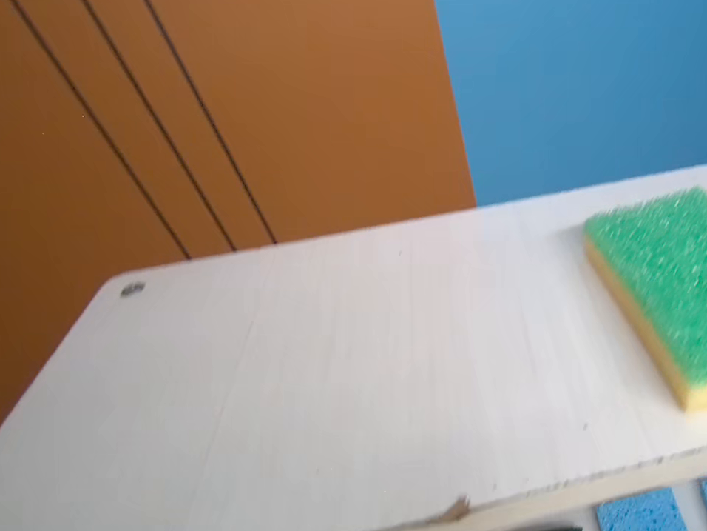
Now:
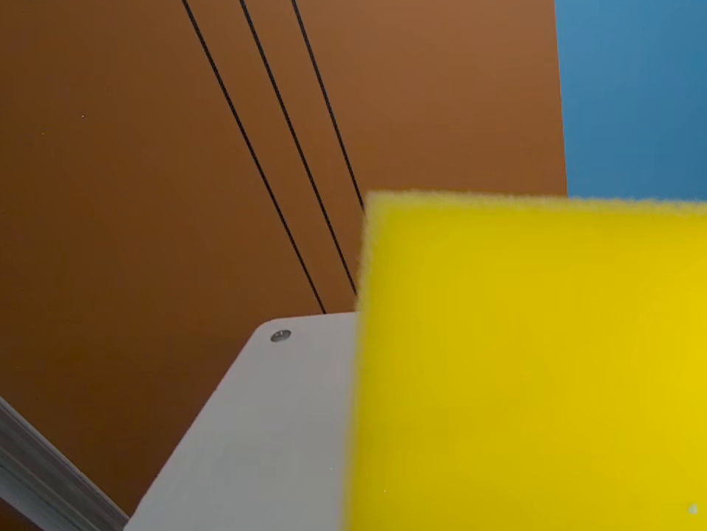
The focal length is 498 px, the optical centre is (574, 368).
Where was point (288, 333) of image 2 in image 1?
[141, 286]
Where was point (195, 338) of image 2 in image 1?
[49, 324]
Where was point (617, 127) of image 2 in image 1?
[502, 48]
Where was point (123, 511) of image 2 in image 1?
out of view
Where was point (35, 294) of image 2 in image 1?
out of view
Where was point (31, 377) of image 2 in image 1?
out of view
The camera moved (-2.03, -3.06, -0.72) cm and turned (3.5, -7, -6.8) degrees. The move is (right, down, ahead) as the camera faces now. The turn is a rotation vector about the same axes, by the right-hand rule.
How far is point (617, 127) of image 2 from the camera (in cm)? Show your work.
In image 1: (502, 48)
Lens distortion: small, but non-square pixels can throw off triangulation
Depth by eye ≈ 49.6 cm
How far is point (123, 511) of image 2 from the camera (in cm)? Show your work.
In image 1: out of view, so can't triangulate
Depth by eye ≈ 62.6 cm
